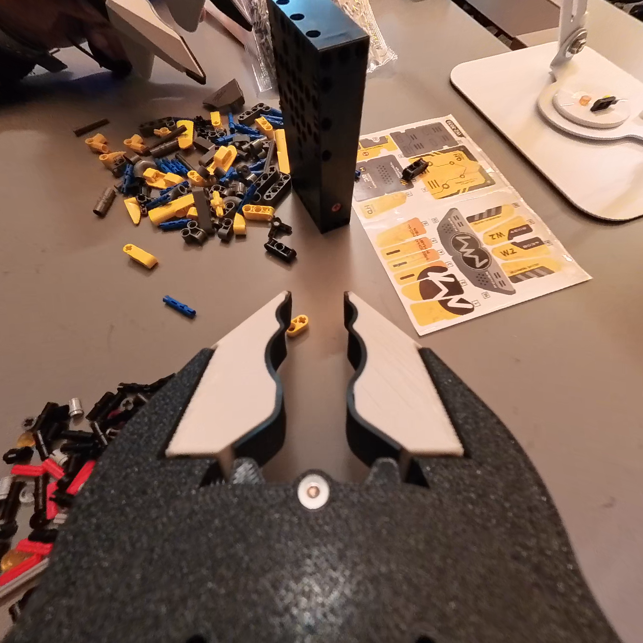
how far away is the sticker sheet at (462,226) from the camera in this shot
About 20.3 cm

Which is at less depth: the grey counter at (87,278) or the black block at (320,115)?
The black block

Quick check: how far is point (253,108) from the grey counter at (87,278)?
About 20.5 cm

